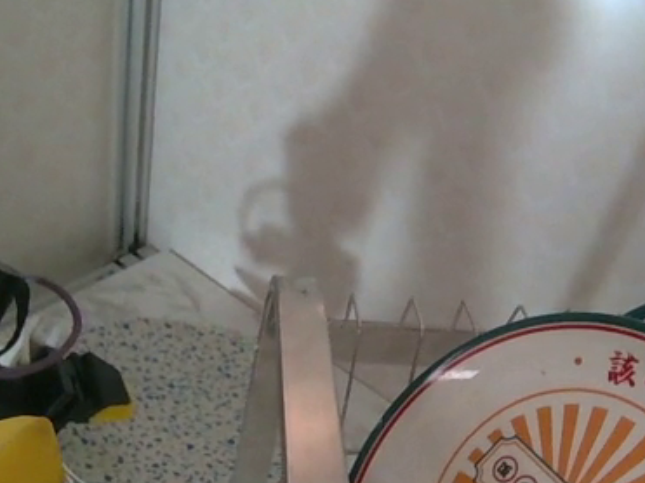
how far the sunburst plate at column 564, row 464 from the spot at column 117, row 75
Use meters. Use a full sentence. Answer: The sunburst plate at column 564, row 464 and the spot at column 117, row 75 sit about 0.716 meters from each other.
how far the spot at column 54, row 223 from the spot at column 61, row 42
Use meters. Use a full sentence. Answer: The spot at column 54, row 223 and the spot at column 61, row 42 sit about 0.241 meters from each other.
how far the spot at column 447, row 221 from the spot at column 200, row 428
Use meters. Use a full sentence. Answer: The spot at column 447, row 221 and the spot at column 200, row 428 sit about 0.321 meters from each other.
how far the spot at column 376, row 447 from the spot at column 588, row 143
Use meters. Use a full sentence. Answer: The spot at column 376, row 447 and the spot at column 588, row 143 sit about 0.326 meters from each other.
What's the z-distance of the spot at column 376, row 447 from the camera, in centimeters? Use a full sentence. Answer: Along the camera's viewing axis, the spot at column 376, row 447 is 31.9 centimeters out.
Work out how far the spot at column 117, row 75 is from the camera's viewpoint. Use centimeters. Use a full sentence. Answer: Seen from the camera, the spot at column 117, row 75 lies at a depth of 82.7 centimeters.
